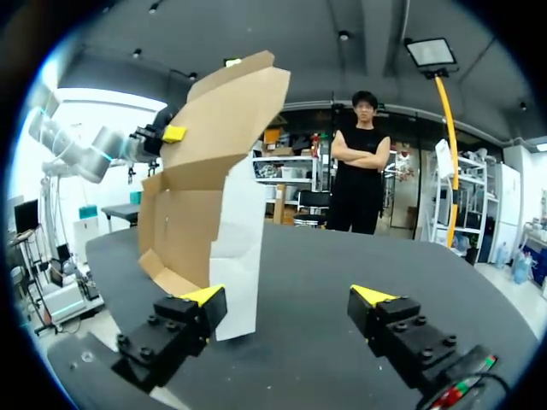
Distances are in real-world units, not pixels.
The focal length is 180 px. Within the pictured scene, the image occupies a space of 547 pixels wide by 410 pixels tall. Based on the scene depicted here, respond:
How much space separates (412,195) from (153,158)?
147.60 inches

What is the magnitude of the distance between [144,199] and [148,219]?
41 mm

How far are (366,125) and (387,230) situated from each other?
2702 mm

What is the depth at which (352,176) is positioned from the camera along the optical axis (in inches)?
47.37

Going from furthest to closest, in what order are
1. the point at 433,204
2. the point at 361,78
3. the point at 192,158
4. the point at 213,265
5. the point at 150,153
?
the point at 433,204
the point at 361,78
the point at 150,153
the point at 192,158
the point at 213,265

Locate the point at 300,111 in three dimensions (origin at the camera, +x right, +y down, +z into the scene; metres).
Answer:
(0.302, -2.241, 3.215)

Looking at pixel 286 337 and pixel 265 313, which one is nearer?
pixel 286 337

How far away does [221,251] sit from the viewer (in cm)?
12.2

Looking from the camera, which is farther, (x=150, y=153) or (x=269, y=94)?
(x=150, y=153)

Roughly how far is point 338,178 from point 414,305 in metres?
1.314

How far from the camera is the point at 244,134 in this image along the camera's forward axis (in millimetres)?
167

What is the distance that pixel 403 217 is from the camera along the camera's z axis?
2.999m

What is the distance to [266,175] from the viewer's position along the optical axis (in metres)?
3.051

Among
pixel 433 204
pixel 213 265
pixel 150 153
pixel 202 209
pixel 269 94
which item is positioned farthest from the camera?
pixel 433 204

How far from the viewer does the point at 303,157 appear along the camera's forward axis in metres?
2.667

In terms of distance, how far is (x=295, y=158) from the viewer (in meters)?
2.729

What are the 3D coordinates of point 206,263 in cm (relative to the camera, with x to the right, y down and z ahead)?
(-11.0, 6.1, 22.6)

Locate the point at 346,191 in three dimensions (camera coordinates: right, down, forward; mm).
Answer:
(444, -204, 1247)

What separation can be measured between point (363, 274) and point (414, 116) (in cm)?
380.1

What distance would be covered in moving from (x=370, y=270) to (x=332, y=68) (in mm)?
3078

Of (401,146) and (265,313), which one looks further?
(401,146)

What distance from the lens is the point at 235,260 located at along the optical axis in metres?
0.129

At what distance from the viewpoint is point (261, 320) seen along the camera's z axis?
194 mm
